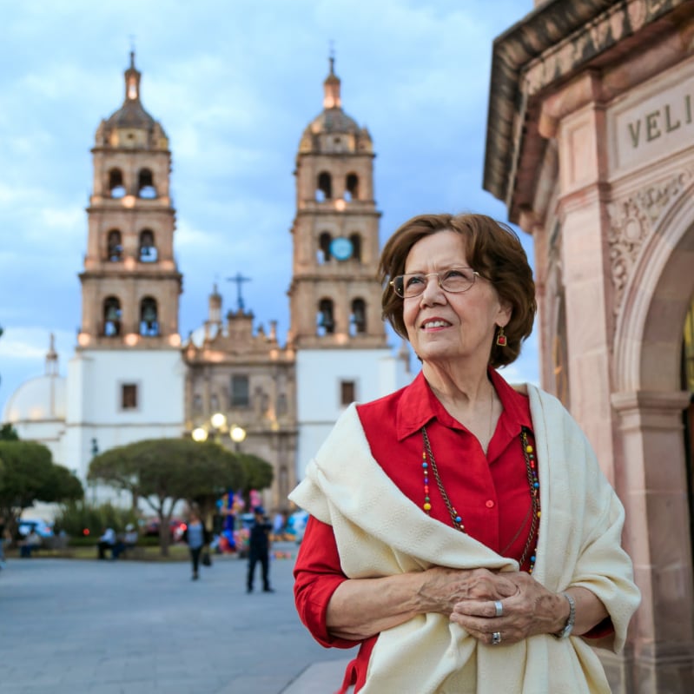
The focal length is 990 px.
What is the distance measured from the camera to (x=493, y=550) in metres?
1.97

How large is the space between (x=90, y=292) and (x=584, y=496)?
5327 cm

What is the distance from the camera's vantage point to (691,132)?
15.3ft

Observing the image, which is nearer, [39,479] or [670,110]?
[670,110]

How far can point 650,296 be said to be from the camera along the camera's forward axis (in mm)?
4965

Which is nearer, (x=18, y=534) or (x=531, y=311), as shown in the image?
(x=531, y=311)

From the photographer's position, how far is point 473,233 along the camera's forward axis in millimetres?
2129

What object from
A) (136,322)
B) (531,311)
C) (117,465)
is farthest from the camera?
(136,322)

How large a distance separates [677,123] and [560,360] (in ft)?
6.95

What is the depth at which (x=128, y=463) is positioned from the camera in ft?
110

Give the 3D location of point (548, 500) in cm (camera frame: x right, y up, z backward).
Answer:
(41, -31, -200)

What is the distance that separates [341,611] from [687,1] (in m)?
3.54

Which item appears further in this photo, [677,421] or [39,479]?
[39,479]

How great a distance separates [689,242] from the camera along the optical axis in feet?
16.0

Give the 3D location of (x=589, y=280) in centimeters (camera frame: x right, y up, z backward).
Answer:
(129, 35, -524)

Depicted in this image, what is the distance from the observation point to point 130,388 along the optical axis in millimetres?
54246

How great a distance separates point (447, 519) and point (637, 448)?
128 inches

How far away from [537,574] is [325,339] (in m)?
54.1

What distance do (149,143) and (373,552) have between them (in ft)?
187

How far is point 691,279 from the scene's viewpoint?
4954 millimetres

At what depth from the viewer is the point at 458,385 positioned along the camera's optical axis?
219cm

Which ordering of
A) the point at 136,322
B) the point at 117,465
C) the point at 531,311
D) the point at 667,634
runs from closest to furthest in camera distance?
the point at 531,311 < the point at 667,634 < the point at 117,465 < the point at 136,322

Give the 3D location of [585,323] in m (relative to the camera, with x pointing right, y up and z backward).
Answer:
(1.27, 0.12, -5.25)
